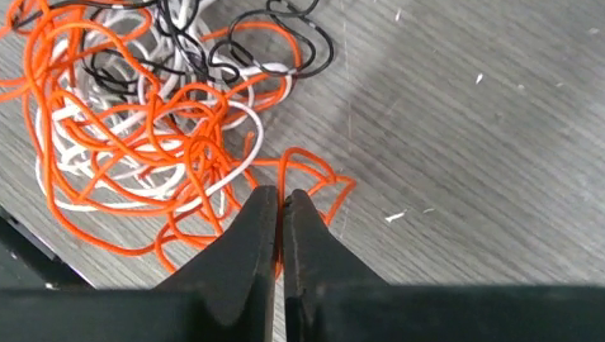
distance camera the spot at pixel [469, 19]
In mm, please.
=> Looks like 180 millimetres.
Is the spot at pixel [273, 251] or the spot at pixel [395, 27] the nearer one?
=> The spot at pixel [273, 251] is nearer the lens.
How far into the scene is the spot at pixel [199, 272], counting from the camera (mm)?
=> Roughly 88 millimetres.
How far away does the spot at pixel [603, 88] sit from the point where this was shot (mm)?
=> It's 173 millimetres away.
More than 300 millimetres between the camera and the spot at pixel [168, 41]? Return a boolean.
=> False
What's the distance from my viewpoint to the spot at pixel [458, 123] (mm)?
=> Around 189 millimetres.
